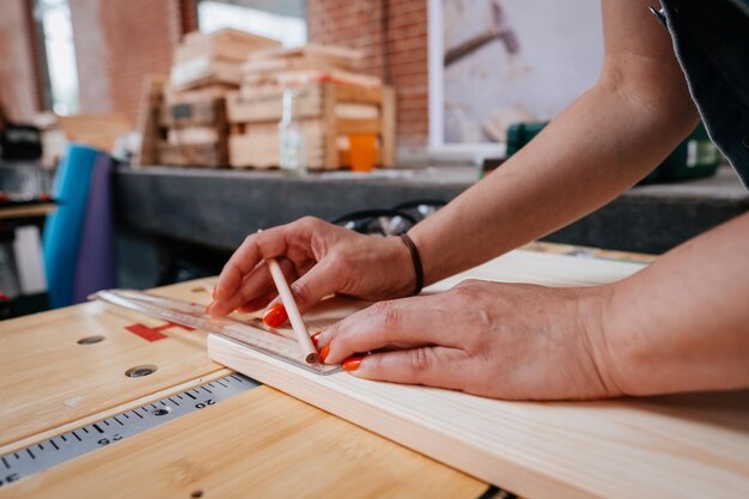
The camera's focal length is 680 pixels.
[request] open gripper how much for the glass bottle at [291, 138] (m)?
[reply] roughly 0.06 metres
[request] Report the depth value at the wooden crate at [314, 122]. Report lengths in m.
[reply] roughly 1.70 metres
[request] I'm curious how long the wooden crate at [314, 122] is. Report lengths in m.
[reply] roughly 0.44 metres
